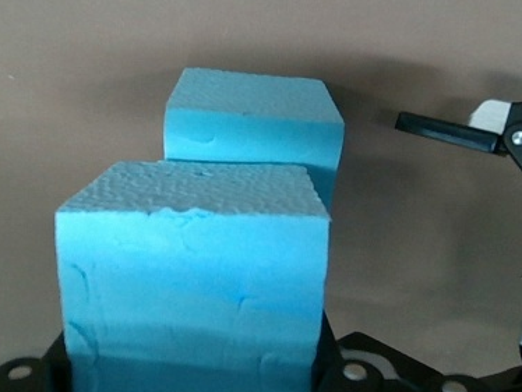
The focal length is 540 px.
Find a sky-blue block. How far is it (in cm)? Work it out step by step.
Pixel: (225, 117)
Edges: (170, 98), (341, 149)
Span in pixels = √((341 − 170)² + (149 − 98)²) = 178 px
Real span ≈ 5.7 cm
Distance from the camera = focal length × real span / span in pixels = 540 × 5.7 / 178 = 17.3 cm
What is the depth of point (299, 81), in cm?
21.9
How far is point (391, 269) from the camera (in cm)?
26.2
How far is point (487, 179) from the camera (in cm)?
24.7
